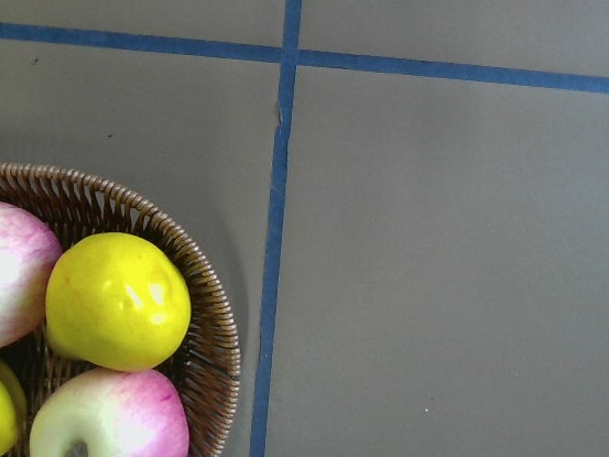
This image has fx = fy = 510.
If a robot asked for the item further right, in the camera's view, chose wrongly, which did it take, the pink-and-green apple at pixel <111, 427> or the pink apple at pixel <9, 249>?
The pink apple.
Looking from the bottom of the picture upward, is the yellow fruit at pixel <117, 301> seen later than the pink-and-green apple at pixel <111, 427>?
Yes.
If you packed items into a bag while scanning the picture left to right, would the pink apple at pixel <9, 249> go in after the pink-and-green apple at pixel <111, 427>?
No.
